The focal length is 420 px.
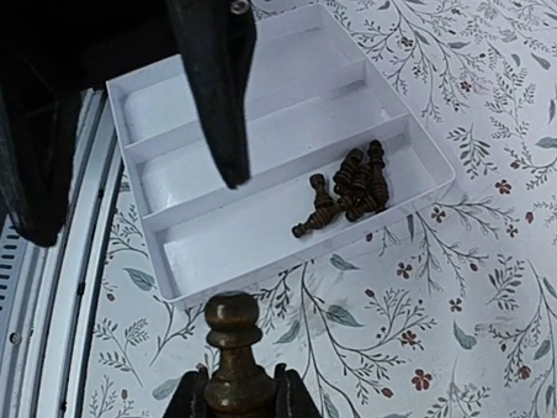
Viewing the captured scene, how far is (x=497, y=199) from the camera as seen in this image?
0.37 metres

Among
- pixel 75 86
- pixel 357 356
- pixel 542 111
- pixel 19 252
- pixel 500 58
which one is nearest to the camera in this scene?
pixel 75 86

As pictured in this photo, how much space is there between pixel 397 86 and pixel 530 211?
0.629 feet

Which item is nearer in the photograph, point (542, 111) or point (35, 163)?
point (35, 163)

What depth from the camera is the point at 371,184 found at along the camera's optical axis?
0.37 meters

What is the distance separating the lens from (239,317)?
0.08 m

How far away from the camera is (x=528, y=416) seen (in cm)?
28.1

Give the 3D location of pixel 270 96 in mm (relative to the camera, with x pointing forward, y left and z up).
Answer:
(410, 7, 112)

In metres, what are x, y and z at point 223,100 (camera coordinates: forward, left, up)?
(0.086, 0.011, 0.023)

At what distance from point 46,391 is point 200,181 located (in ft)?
0.80

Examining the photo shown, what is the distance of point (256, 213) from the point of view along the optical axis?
0.37 m

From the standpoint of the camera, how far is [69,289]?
0.35m

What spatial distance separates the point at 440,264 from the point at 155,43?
29.6cm

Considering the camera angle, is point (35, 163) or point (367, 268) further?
point (367, 268)

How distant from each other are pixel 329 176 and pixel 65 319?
0.903 ft

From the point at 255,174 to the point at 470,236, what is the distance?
7.93 inches

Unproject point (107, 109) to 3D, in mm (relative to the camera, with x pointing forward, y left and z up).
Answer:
(445, 195, 113)

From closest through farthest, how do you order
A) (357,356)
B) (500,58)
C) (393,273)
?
(357,356) → (393,273) → (500,58)

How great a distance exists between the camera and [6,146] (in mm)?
83

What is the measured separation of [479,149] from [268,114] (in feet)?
0.73

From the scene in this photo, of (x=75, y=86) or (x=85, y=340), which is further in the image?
(x=85, y=340)

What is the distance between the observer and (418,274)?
13.49 inches

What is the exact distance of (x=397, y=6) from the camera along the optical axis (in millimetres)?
492
